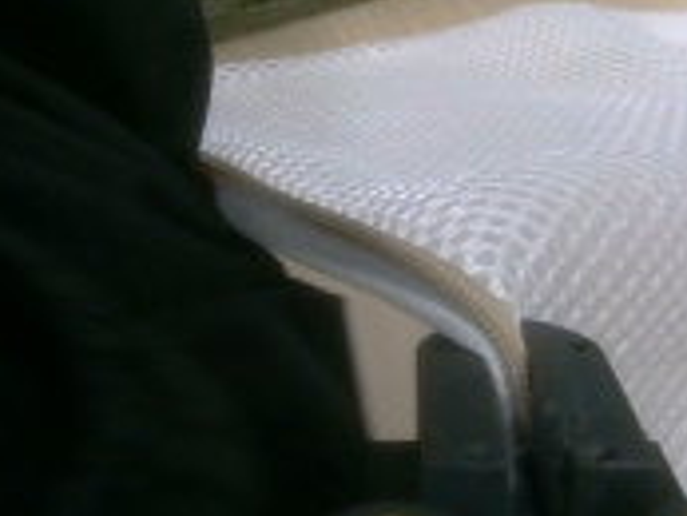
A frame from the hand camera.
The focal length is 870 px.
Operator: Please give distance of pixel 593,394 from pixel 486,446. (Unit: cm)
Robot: 1.5cm.
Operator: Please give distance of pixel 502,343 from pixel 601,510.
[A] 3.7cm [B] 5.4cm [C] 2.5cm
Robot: C
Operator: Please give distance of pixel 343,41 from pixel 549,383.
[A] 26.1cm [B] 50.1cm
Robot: A
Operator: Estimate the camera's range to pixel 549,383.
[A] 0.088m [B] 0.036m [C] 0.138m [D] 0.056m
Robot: A
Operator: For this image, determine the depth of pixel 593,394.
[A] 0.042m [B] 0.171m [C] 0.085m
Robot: C
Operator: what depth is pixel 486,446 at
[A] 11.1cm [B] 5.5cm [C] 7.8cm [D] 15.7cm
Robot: C
